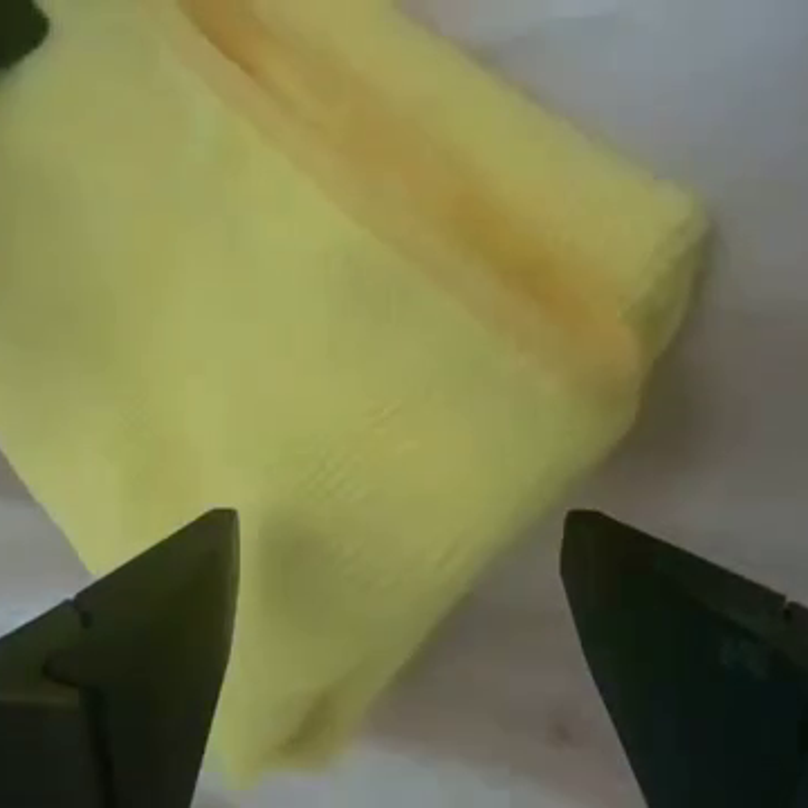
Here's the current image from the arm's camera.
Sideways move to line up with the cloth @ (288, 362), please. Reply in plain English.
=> 1.8 cm to the left, approximately.
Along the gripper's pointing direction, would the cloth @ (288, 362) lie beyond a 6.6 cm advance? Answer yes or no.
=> no
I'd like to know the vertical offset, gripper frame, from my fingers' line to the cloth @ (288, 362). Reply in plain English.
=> It's 1.6 cm up.
